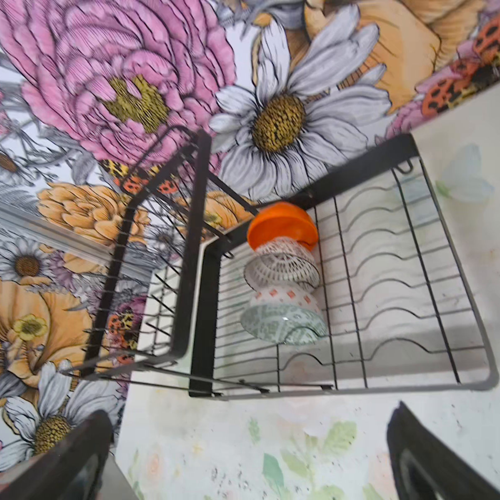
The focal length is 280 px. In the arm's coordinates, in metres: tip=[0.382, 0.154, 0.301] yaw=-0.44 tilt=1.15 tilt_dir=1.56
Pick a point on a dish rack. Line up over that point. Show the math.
Dish rack: at (406, 341)
Spot straight below the gripper: (441, 429)
Gap right in the picture ≈ -0.007 m
Gap up in the picture ≈ 0.083 m
Picture right, in the arm's axes = (cos(yaw), sin(yaw)) = (cos(-0.44), sin(-0.44)) = (0.905, -0.426)
Picture up, in the arm's axes = (-sin(yaw), cos(yaw)) = (0.426, 0.905)
Move = gap right × picture right + gap up × picture up = -0.007 × (0.905, -0.426) + 0.083 × (0.426, 0.905) = (0.029, 0.078) m
Goal = tip + move = (0.382, 0.154) + (0.029, 0.078) = (0.411, 0.232) m
Length of the move = √(0.029² + 0.078²) = 0.083 m
Lined up already (within 0.02 m)? 0.083 ≥ 0.02, so no
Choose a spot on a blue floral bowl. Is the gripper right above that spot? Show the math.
Blue floral bowl: at (278, 323)
Spot straight below the gripper: (441, 429)
Gap right in the picture ≈ -0.177 m
Gap up in the picture ≈ 0.138 m
Picture right, in the arm's axes = (cos(yaw), sin(yaw)) = (cos(-0.44), sin(-0.44)) = (0.905, -0.426)
Picture up, in the arm's axes = (-sin(yaw), cos(yaw)) = (0.426, 0.905)
Move = gap right × picture right + gap up × picture up = -0.177 × (0.905, -0.426) + 0.138 × (0.426, 0.905) = (-0.101, 0.200) m
Goal = tip + move = (0.382, 0.154) + (-0.101, 0.200) = (0.281, 0.354) m
Length of the move = √((-0.101)² + 0.200²) = 0.224 m
Lined up (within 0.02 m)? 0.224 ≥ 0.02, so no
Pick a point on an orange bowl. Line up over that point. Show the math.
Orange bowl: at (281, 219)
Spot straight below the gripper: (441, 429)
Gap right in the picture ≈ -0.113 m
Gap up in the picture ≈ 0.257 m
Picture right, in the arm's axes = (cos(yaw), sin(yaw)) = (cos(-0.44), sin(-0.44)) = (0.905, -0.426)
Picture up, in the arm's axes = (-sin(yaw), cos(yaw)) = (0.426, 0.905)
Move = gap right × picture right + gap up × picture up = -0.113 × (0.905, -0.426) + 0.257 × (0.426, 0.905) = (0.007, 0.281) m
Goal = tip + move = (0.382, 0.154) + (0.007, 0.281) = (0.389, 0.435) m
Length of the move = √(0.007² + 0.281²) = 0.281 m
Lined up already (within 0.02 m)? 0.281 ≥ 0.02, so no
